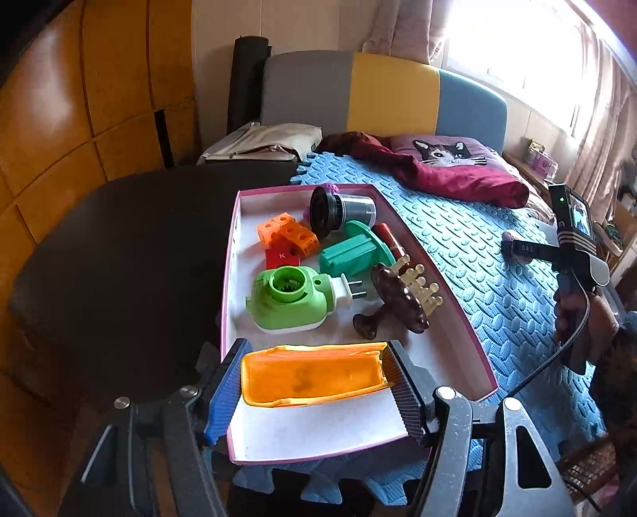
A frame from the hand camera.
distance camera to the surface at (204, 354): 18.1 cm
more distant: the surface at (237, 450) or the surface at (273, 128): the surface at (273, 128)
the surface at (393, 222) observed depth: 27.8 cm
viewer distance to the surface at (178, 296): 22.9 cm
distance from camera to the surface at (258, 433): 13.9 cm
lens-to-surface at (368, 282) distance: 23.4 cm
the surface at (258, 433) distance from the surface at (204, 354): 7.9 cm
